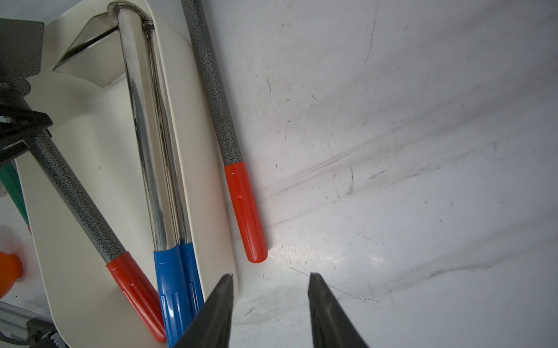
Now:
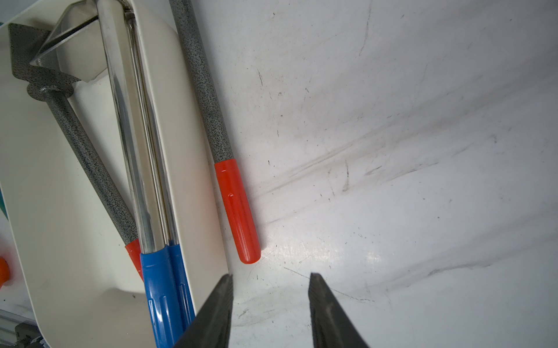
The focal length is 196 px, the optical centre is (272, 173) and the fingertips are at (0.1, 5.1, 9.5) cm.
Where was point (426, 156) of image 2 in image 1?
[428, 162]
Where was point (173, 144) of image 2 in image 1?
[186, 147]
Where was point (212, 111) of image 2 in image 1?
[223, 117]
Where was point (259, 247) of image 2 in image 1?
[266, 247]
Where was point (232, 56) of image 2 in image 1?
[242, 64]
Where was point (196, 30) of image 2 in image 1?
[209, 40]
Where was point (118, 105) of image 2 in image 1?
[135, 109]
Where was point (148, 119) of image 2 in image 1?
[162, 124]
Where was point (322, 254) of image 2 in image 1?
[327, 255]
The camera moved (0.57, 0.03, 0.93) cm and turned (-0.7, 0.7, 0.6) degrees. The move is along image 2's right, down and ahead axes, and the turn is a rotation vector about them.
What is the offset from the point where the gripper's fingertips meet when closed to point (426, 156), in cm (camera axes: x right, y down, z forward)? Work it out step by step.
In image 1: (428, 162)
Lens distortion: small
Without the rotation = (428, 162) rotated by (0.7, -0.7, -0.6) degrees = (424, 158)
Parallax in x = 424 - 426 = -2 px, too small to triangulate
Depth by eye ≈ 17.9 cm
Right of the camera = (x - centre x) * depth / focal length = (426 - 272) * 17.9 / 196 = 14.1 cm
Down from the camera = (y - centre y) * depth / focal length = (156 - 173) * 17.9 / 196 = -1.6 cm
From the fingertips = (right, down, depth) - fingertips = (14.1, -1.6, 17.9) - (0.1, 5.1, 9.5) = (14.0, -6.7, 8.4) cm
Would the fingertips close on that exact spot? no
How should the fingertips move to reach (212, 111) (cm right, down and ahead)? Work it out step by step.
In image 1: (223, 117)
Lens distortion: small
Without the rotation = (223, 117) rotated by (0.7, -0.7, -0.6) degrees = (220, 115)
Parallax in x = 220 - 212 = 8 px, too small to triangulate
Depth by eye ≈ 20.6 cm
Right of the camera ≈ -6.3 cm
Down from the camera ≈ -6.1 cm
From the fingertips = (right, down, depth) - fingertips = (-6.3, -6.1, 20.6) - (0.1, 5.1, 9.5) = (-6.4, -11.2, 11.1) cm
Would the fingertips close on that exact spot? no
